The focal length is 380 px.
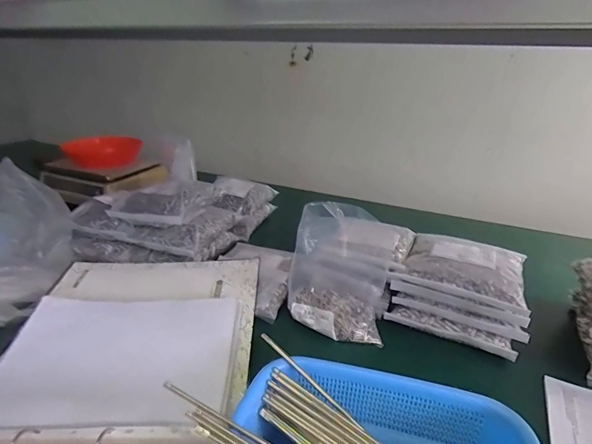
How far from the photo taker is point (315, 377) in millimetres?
461

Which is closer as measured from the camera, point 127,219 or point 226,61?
point 127,219

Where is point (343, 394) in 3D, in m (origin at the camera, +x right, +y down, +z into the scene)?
(0.057, 0.208, 0.458)

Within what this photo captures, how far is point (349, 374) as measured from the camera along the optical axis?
1.484 ft

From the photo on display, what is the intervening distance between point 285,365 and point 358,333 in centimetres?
17.2

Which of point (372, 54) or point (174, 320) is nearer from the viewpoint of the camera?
point (174, 320)

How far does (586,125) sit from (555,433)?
1593 mm

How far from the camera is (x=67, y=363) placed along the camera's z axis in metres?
0.490

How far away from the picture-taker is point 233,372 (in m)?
0.506

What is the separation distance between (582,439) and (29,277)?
78.4 centimetres

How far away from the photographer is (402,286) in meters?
0.601

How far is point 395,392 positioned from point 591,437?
0.236 metres

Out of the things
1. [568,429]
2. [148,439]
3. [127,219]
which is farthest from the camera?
[127,219]

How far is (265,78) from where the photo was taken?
1.662 metres

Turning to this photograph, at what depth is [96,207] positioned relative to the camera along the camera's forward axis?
77.6cm

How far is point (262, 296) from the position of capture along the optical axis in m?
0.635

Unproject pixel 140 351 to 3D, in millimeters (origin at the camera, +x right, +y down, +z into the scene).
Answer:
(-215, 179, 525)

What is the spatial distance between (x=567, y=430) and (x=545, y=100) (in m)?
1.664

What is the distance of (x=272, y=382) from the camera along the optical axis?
43.2cm

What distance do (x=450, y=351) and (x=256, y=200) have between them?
1.769 ft

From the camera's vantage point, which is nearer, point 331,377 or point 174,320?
point 331,377

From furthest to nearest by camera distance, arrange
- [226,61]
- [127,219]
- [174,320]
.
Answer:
[226,61]
[127,219]
[174,320]

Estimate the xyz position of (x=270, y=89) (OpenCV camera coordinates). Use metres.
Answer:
(-0.117, -0.617, 1.759)
